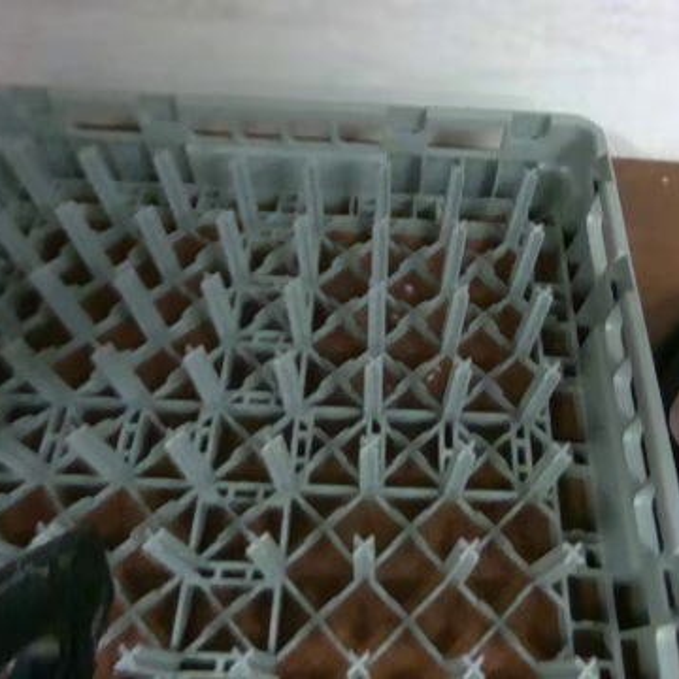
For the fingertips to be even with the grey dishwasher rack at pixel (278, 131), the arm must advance 43.6 centimetres.
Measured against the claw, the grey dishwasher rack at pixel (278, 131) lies left.
